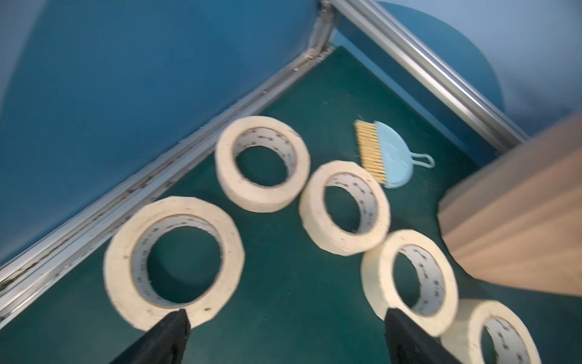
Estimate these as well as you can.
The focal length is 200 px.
Where along the depth axis is point (387, 335), counting from the camera (centimetres)? Use a full sentence. Point (387, 335) is at a depth of 8.7 cm.
If I'm looking through this camera, how far away is point (266, 274) (centimetres)? Use a full sentence. The range from the camera to point (266, 274) is 23.3 cm.
Length of the straight line joining point (164, 141) and point (318, 240) (centimetres)? Use a full sentence. A string stretched from point (164, 141) to point (318, 240) would measure 23.5 cm.
Tell me if point (478, 161) is nearer to the camera than 17 cm. Return a boolean. false
If I drew a straight line from point (387, 335) to point (391, 340), how long would it be (centimetres)? Use a full sentence. The 3D distance between point (387, 335) and point (391, 340) comes to 0.3 cm.
Depth estimate for point (391, 340), please. I need it in centimetres. Use a full sentence. The camera sees point (391, 340) at a depth of 8.4 cm.
